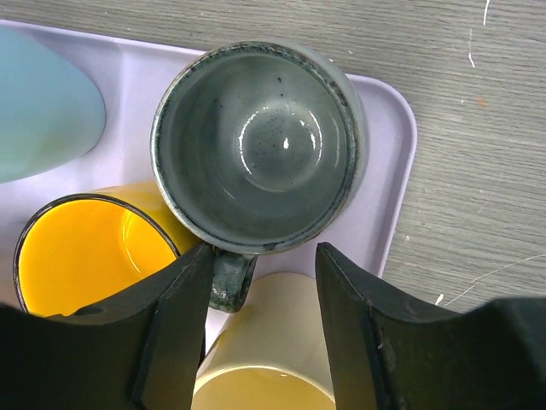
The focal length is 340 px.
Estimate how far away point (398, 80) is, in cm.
19.3
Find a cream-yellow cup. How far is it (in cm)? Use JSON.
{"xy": [266, 363], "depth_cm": 13.8}
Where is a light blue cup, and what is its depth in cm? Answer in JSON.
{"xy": [52, 106], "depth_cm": 16.7}
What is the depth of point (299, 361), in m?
0.138
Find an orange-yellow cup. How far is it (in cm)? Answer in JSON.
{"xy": [91, 243], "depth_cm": 20.3}
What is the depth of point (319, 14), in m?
0.193
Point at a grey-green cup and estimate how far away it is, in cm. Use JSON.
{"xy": [260, 130], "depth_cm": 15.9}
